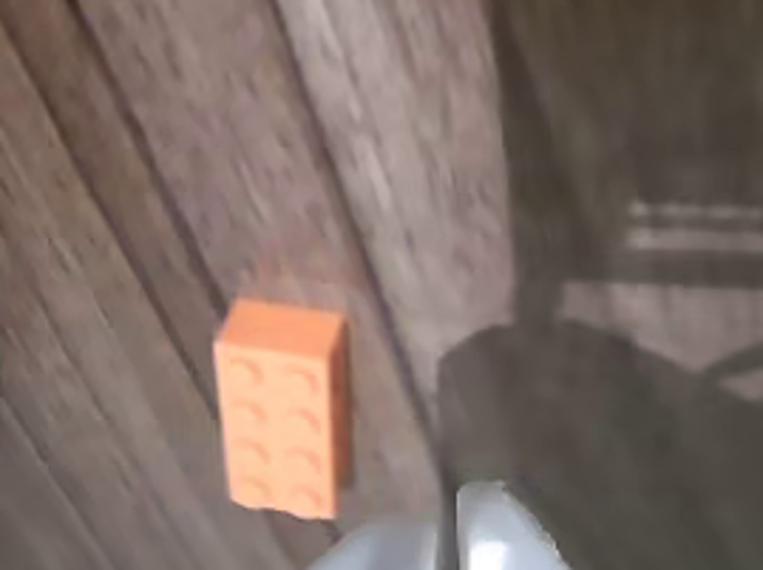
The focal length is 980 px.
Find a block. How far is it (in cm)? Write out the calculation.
Location: (282, 401)
Edges: (219, 409), (347, 409)
Size in pixels = 347 − 219 = 128 px
Actual size ≈ 2.0 cm
Distance from the camera = focal length × actual size ÷ size in pixels = 980 × 2.0 ÷ 128 = 15.3 cm
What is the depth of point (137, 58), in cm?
14.4
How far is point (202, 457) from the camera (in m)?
0.185
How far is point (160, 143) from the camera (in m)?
0.150
